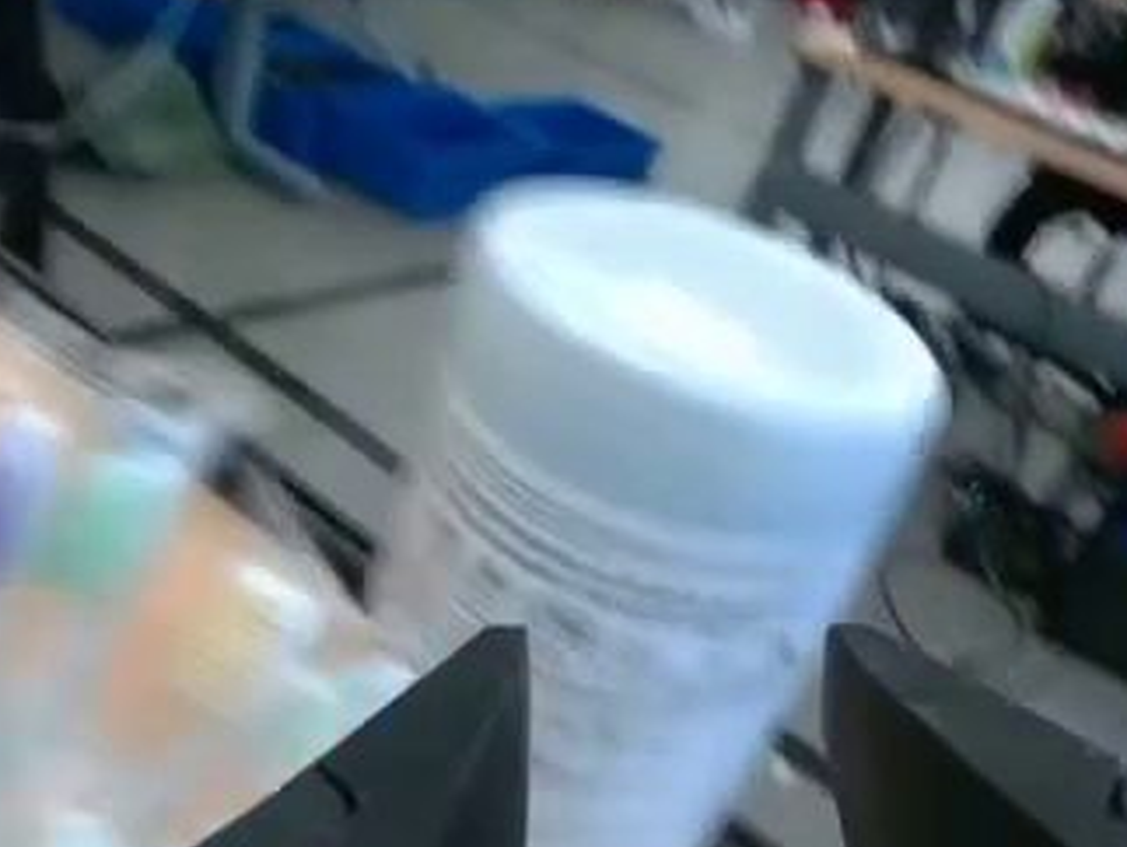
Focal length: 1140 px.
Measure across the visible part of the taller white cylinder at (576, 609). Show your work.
True size ≈ 9.6 cm
Endpoints: (397, 520), (782, 712)
Apparent size = √((782 − 397)² + (712 − 520)²) = 430 px
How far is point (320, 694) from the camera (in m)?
0.18
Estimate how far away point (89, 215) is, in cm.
252.8
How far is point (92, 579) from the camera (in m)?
0.18
